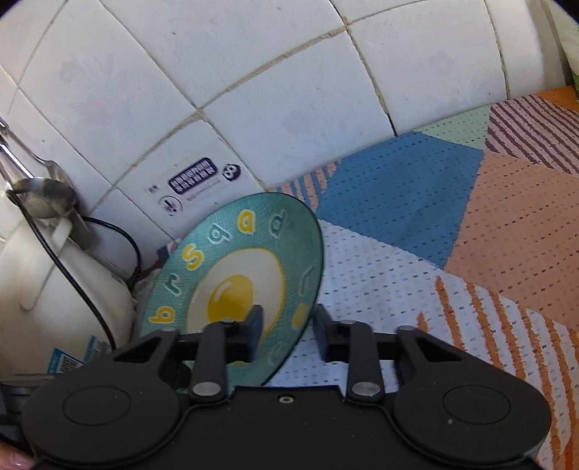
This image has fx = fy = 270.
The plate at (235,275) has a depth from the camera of 24.3 centimetres.
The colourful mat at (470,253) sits 14.2 centimetres from the camera.
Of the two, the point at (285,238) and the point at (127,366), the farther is the point at (285,238).
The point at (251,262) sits 24.1 centimetres from the camera.
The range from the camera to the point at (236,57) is 18.3 centimetres.
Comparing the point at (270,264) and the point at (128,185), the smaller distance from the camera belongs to the point at (270,264).
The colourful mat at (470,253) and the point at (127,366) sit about 18.4 centimetres from each other.
